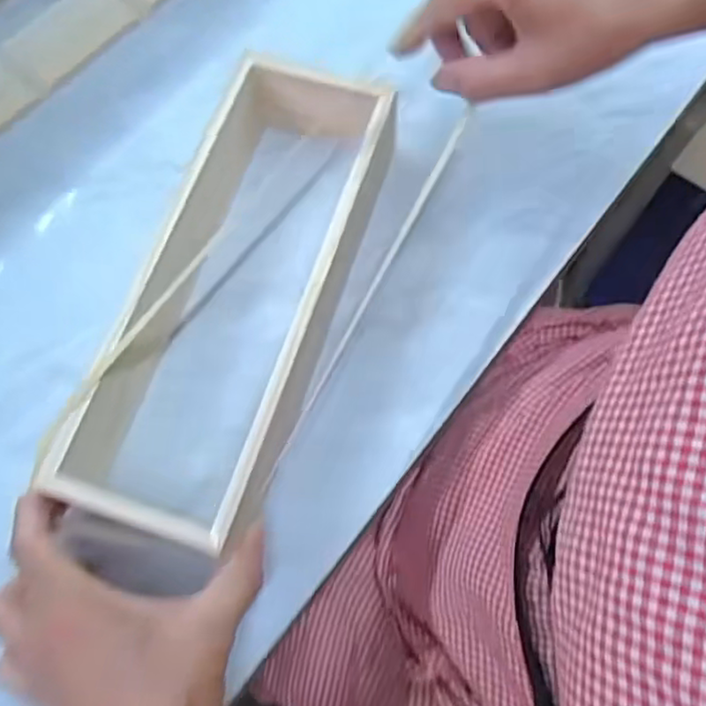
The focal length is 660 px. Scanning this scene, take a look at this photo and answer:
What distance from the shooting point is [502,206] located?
43.2 centimetres

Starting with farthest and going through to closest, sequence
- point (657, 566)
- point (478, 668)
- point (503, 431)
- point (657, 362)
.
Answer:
1. point (503, 431)
2. point (478, 668)
3. point (657, 362)
4. point (657, 566)

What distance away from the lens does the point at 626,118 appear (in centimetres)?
44.7

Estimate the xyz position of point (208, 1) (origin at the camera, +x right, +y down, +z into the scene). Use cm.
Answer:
(-11.1, -27.1, 50.4)

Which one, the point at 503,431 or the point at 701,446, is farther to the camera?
the point at 503,431

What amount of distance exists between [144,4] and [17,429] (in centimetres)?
33.5

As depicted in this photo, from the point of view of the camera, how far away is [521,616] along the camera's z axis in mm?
335

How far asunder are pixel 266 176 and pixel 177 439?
0.181m

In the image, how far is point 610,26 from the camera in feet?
1.034

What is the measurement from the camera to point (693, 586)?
0.503 feet

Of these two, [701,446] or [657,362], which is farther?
[657,362]

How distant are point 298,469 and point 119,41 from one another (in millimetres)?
350

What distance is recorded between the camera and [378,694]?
39.7cm

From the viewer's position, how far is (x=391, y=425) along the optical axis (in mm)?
378

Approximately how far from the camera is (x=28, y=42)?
1.590ft

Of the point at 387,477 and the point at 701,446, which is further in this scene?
the point at 387,477

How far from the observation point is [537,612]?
12.85 inches

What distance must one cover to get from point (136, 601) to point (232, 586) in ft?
0.144

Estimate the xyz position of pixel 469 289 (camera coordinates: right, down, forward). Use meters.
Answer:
(0.072, -0.040, 0.406)

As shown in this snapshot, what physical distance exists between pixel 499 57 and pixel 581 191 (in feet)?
0.423

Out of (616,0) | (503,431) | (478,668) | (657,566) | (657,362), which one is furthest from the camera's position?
(503,431)

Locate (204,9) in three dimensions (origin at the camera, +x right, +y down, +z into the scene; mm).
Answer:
(-114, -262, 500)

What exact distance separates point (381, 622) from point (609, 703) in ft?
0.916
